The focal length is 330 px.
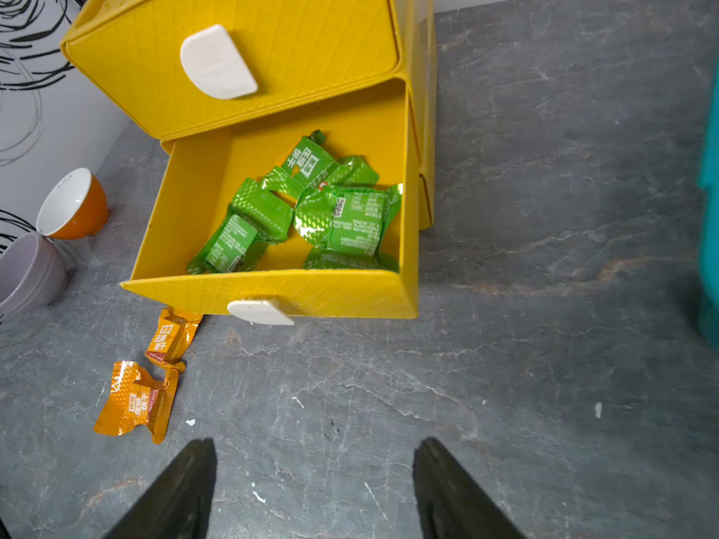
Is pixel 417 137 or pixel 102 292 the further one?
pixel 102 292

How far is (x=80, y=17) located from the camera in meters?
0.168

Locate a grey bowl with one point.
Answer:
(23, 274)

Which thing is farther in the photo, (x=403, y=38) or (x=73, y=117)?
(x=73, y=117)

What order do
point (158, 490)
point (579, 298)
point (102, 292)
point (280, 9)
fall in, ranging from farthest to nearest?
point (102, 292)
point (579, 298)
point (280, 9)
point (158, 490)

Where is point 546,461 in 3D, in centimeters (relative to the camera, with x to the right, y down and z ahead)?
(11.2, 11.0, 21.8)

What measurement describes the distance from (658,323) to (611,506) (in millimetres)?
107

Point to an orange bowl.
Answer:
(74,204)

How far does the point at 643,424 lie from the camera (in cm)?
21.5

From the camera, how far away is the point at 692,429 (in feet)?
0.686

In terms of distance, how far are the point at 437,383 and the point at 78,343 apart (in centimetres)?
45.5

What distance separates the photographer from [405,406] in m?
0.251

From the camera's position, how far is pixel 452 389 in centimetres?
24.8

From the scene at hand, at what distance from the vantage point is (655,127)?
0.285 m

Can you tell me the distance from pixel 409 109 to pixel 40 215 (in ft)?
1.959

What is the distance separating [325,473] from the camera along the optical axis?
0.247 m

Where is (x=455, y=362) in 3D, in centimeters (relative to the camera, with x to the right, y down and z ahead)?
(6.9, 6.5, 25.5)

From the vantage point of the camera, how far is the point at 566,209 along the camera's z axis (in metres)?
0.278
